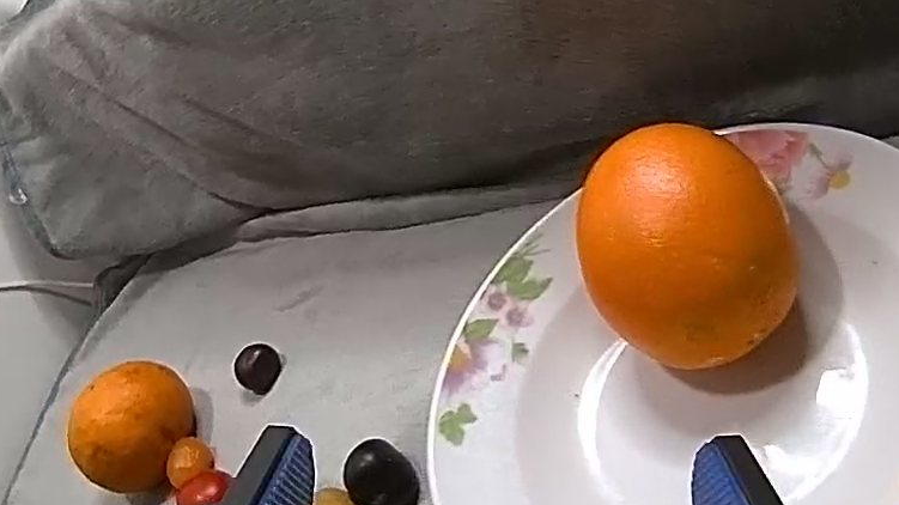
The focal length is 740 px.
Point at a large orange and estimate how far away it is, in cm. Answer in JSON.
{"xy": [686, 254], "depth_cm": 19.1}
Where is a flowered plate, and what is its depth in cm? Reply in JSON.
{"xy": [873, 406], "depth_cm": 18.1}
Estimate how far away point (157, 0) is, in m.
0.292
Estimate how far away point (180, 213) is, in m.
0.451
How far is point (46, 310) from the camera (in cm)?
49.1
